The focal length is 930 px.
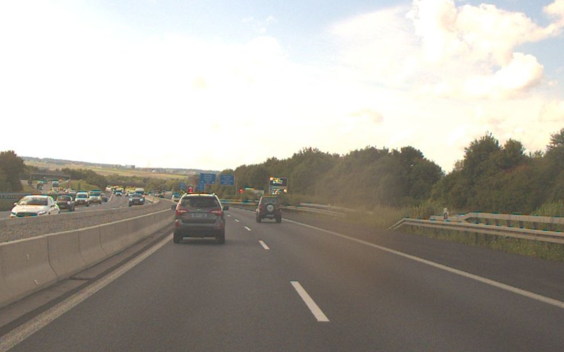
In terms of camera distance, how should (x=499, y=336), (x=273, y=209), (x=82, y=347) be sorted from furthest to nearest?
(x=273, y=209), (x=499, y=336), (x=82, y=347)

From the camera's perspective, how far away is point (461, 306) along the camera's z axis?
44.9ft

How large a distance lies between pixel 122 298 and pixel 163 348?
5.05 metres

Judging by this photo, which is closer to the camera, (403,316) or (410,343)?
(410,343)

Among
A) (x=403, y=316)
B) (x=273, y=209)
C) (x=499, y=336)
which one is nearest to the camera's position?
(x=499, y=336)

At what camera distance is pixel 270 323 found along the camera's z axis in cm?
1165

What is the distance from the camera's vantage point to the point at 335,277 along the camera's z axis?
62.0 ft

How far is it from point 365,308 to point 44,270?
6.26 m

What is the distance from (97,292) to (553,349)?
26.6ft

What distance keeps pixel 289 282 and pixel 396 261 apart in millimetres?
6623

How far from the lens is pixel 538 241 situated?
1115 inches

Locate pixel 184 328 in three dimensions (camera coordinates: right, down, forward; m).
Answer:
(-1.16, 1.73, 10.96)

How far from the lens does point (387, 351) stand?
963cm

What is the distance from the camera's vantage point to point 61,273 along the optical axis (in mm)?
17510

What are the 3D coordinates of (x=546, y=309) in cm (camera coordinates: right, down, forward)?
(380, 183, 1341)

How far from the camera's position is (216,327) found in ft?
36.7

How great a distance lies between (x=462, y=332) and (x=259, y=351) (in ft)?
9.17

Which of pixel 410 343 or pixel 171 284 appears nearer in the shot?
pixel 410 343

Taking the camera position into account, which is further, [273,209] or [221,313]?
[273,209]

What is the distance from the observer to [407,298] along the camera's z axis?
14.8 meters

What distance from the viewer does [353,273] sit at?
1963 cm

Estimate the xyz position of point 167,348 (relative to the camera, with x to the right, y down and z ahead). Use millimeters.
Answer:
(-1195, 1712, 9561)

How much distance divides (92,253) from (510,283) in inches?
388
